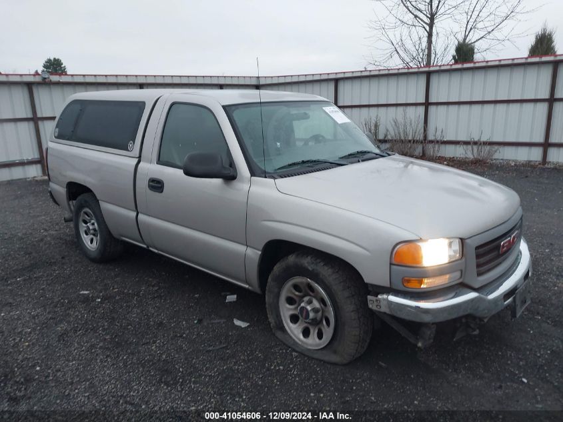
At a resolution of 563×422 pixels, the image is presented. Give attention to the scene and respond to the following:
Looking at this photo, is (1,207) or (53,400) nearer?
(53,400)

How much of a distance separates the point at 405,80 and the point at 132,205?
10.7m

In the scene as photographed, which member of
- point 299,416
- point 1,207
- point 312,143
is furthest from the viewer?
point 1,207

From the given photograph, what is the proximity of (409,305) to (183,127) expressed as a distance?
2449mm

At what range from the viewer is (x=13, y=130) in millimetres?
11861

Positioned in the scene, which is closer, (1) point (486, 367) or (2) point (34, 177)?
(1) point (486, 367)

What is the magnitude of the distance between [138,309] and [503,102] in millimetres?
10913

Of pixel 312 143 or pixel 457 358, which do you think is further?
pixel 312 143

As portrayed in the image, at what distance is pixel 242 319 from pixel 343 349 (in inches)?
45.2

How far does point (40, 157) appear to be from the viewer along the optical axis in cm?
1234

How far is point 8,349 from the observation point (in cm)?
343

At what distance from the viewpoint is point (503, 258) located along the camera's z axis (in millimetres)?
3046

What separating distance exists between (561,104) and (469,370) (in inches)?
403

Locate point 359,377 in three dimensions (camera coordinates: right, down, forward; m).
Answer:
(0.52, 1.11, 2.98)

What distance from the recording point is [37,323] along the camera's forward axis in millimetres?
3830

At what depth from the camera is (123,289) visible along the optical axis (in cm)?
449

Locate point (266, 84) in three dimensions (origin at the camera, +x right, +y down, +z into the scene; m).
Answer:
(-0.54, -4.56, 16.00)

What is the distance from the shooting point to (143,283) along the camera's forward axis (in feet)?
15.2

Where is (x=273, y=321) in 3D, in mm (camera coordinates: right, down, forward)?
(-63, 831, 3359)

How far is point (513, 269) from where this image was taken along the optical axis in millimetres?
3150

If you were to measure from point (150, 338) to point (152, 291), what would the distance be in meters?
0.96

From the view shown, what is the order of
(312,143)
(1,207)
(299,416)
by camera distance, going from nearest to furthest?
(299,416) → (312,143) → (1,207)

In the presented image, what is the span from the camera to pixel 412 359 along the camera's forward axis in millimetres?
3190
